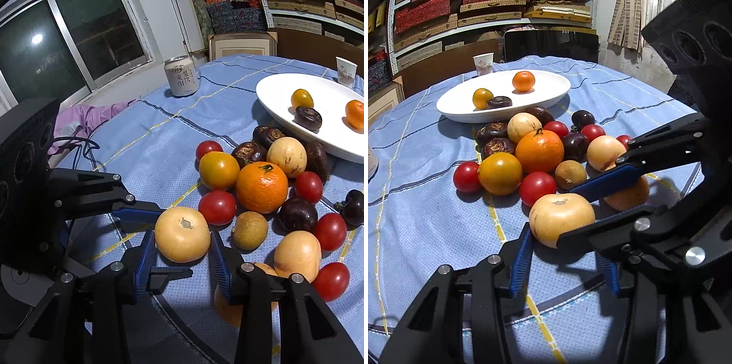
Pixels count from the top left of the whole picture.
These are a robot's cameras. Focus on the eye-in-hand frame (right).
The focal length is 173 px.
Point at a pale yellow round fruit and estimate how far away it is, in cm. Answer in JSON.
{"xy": [561, 220], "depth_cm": 9.8}
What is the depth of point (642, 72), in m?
1.249
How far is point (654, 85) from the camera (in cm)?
123.6
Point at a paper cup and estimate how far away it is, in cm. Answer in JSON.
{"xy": [483, 63], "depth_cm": 41.5}
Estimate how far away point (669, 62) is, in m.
0.079
